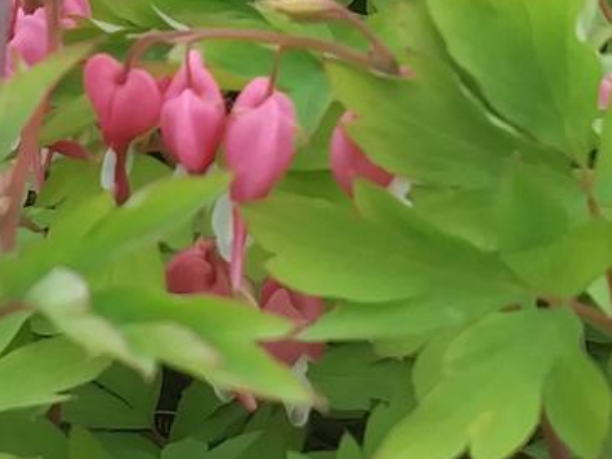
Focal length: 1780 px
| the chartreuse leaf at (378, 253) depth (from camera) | 0.28 metres |
